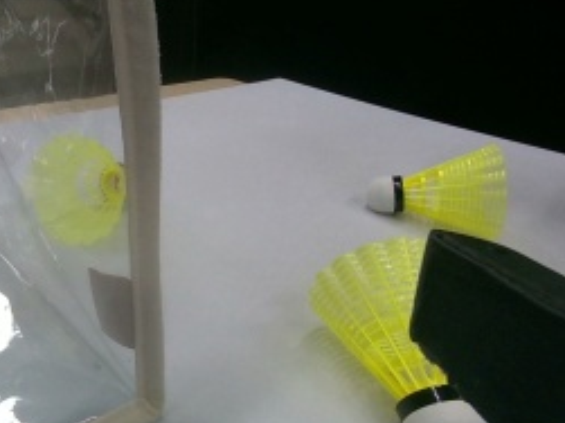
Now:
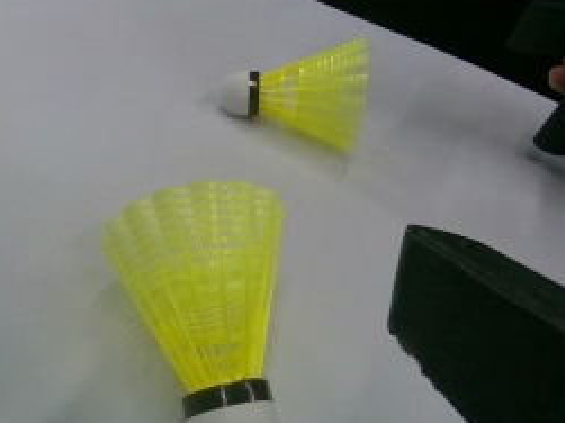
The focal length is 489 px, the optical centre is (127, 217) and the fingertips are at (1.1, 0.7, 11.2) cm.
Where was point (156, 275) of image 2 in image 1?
[365, 307]
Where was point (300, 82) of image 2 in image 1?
[441, 182]
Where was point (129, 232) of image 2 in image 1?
[337, 279]
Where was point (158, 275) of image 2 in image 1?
[367, 307]
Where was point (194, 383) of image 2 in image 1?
[399, 393]
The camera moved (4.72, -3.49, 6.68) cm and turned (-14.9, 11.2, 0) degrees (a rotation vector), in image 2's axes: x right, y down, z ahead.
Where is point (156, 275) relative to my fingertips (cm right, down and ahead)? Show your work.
Match in image 1: (365, 307)
Lens distortion: small
Corrected for the turn = (365, 307) rotated by (14.9, -11.2, 0) degrees = (253, 177)
Parallax in y = 177 - 275 = -98 px
Pixels from centre = 177 - 217 = -40 px
Depth = (focal length * move down - pixels from centre * move ahead) / parallax = (489 * (-3.49) - (-40) * 6.68) / (-98) = (-1706.61 - (-267.2)) / (-98) = -1439.41 / (-98) = 14.7 cm
Right of the camera = (x - centre x) * depth / focal length = (156 - 127) * 14.7 / 489 = 0.9 cm
Down from the camera = (y - centre y) * depth / focal length = (275 - 217) * 14.7 / 489 = 1.7 cm
From the fingertips = (right, down, depth) - fingertips = (0.9, 1.7, 14.7) - (1.1, 0.7, 11.2) = (-0.2, 1.0, 3.5) cm
If I closed now, would that point be between the fingertips? no
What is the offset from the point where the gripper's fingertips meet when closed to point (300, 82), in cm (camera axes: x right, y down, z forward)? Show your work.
Match in image 1: (441, 182)
Lens distortion: small, but there's too little parallax to triangulate reliably
Depth by eye: about 27.9 cm
Right of the camera = (x - centre x) * depth / focal length = (300 - 127) * 27.9 / 489 = 9.9 cm
Down from the camera = (y - centre y) * depth / focal length = (82 - 217) * 27.9 / 489 = -7.7 cm
From the fingertips = (right, down, depth) - fingertips = (9.9, -7.7, 27.9) - (1.1, 0.7, 11.2) = (8.8, -8.4, 16.7) cm
If I closed now, would that point be between the fingertips? no
